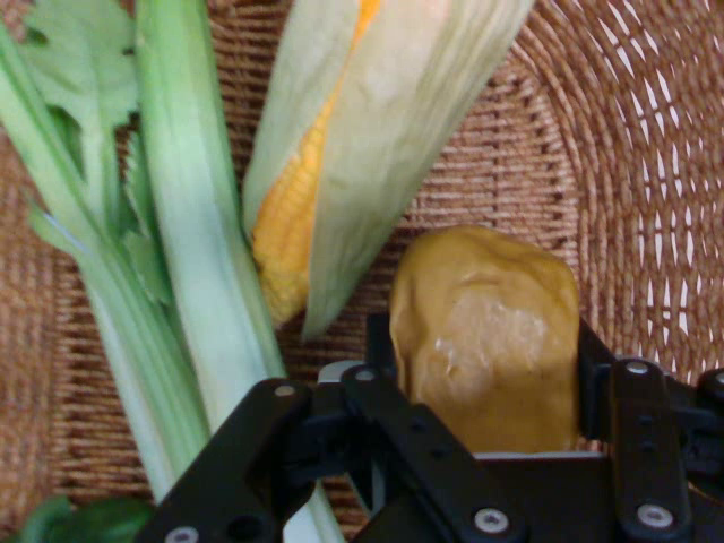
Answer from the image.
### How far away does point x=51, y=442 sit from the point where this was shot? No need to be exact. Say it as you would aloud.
twenty-three centimetres

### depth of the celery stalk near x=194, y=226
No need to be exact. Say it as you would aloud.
nineteen centimetres

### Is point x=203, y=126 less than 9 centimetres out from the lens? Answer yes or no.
no

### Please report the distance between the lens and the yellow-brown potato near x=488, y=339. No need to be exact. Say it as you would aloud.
sixteen centimetres

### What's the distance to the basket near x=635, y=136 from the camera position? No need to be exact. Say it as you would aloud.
twenty-one centimetres

